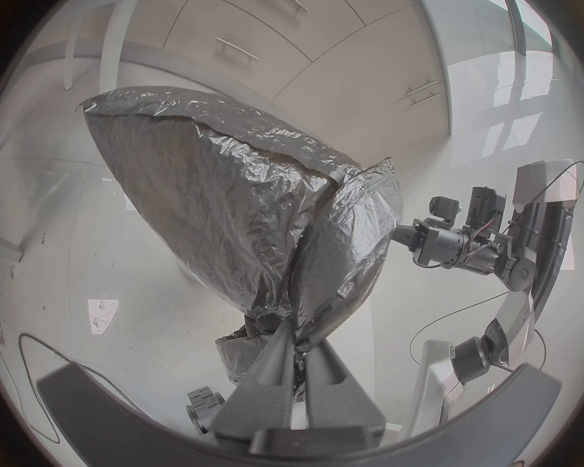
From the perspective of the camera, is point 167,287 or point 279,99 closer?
point 167,287

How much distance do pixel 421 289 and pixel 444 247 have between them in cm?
81.7

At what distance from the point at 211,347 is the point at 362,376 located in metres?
0.931

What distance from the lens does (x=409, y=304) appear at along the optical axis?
0.773 metres

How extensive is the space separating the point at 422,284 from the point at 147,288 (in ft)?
3.753

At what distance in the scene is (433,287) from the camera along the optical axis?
692 mm

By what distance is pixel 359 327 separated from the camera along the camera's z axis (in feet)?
2.627

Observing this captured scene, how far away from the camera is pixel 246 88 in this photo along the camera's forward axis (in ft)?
1.650

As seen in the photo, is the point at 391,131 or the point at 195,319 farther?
the point at 391,131

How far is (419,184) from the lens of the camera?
2.601ft

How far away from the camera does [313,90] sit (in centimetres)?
51.3

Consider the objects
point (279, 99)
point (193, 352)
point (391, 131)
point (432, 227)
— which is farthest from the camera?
point (391, 131)

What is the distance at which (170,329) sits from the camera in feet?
0.868

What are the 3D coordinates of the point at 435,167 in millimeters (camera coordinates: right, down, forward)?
(824, -389, 719)

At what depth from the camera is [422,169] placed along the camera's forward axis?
0.775m

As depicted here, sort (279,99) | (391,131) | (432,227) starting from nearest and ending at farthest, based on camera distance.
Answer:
(432,227), (279,99), (391,131)

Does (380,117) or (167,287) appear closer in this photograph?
(167,287)

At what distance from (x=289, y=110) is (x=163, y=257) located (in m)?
0.706

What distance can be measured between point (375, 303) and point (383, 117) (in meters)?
1.059

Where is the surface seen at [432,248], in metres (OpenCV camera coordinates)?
(0.177, 0.018, 0.166)

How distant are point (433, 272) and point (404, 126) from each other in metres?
0.794

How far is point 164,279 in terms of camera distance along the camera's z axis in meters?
0.290

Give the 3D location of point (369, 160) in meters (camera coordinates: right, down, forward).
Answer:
(0.503, -0.481, 0.957)
